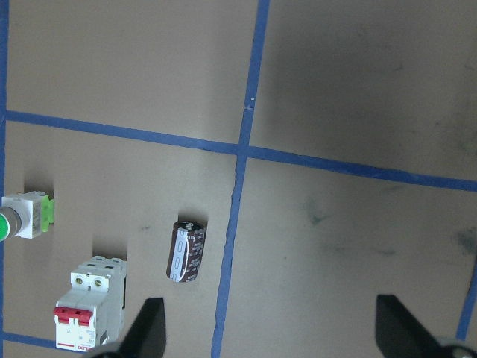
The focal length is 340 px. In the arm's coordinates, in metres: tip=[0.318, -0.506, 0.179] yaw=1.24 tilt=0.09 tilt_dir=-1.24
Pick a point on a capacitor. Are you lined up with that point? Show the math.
Capacitor: at (186, 252)
Going straight down, the gripper lands at: (265, 210)
Offset right in the picture ≈ -0.071 m
Offset up in the picture ≈ -0.032 m
Picture right, in the arm's axes = (cos(yaw), sin(yaw)) = (cos(1.24), sin(1.24)) = (0.325, 0.946)
Picture up, in the arm's axes = (-sin(yaw), cos(yaw)) = (-0.946, 0.325)
Move = offset right × picture right + offset up × picture up = -0.071 × (0.325, 0.946) + (-0.032) × (-0.946, 0.325) = (0.007, -0.078) m
Target = tip + move = (0.318, -0.506) + (0.007, -0.078) = (0.325, -0.584) m
Length of the move = √(0.007² + (-0.078)²) = 0.078 m
Lined up (within 0.02 m)? 0.078 ≥ 0.02, so no
